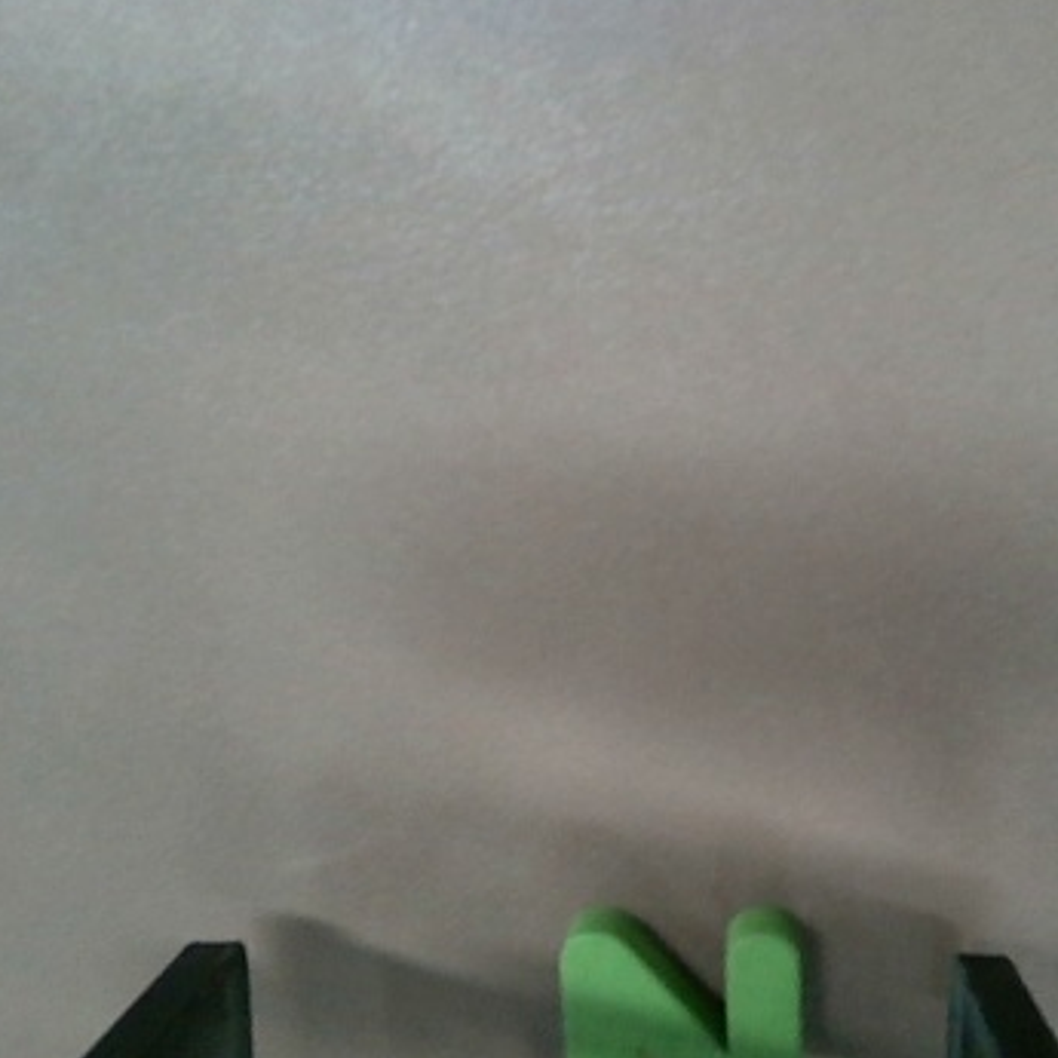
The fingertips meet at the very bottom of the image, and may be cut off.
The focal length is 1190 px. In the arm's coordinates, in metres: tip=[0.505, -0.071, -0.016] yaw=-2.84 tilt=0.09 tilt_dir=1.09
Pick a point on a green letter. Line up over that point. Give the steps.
Green letter: pixel (642, 1007)
Spot straight below the gripper: (600, 1008)
Gap right in the image ≈ 0.008 m
Gap up in the image ≈ 0.009 m
Image right, in the arm's axes = (cos(yaw), sin(yaw)) = (cos(-2.84), sin(-2.84)) = (-0.955, -0.297)
Image up, in the arm's axes = (-sin(yaw), cos(yaw)) = (0.297, -0.955)
Move = gap right · image right + gap up · image up = 0.008 · (-0.955, -0.297) + 0.009 · (0.297, -0.955) = (-0.005, -0.011) m
Goal = tip + move = (0.505, -0.071) + (-0.005, -0.011) = (0.500, -0.082) m
Length of the move = √((-0.005)² + (-0.011)²) = 0.012 m
Lined up already (within 0.02 m)? 0.012 < 0.02, so yes
